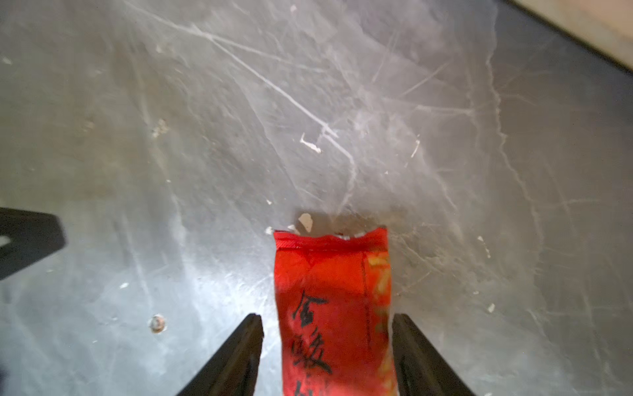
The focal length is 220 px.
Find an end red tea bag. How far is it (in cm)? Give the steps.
Pixel: (332, 274)
Endpoints: (278, 316), (389, 310)
Size in pixels = √((389 - 278)² + (316 - 310)²) = 111 px
Physical size ≈ 5.0 cm
Depth = focal length × physical size / size in pixels = 220 × 5.0 / 111 = 9.9 cm
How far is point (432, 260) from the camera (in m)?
0.122
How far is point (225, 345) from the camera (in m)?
0.076
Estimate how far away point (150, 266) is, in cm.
13.0
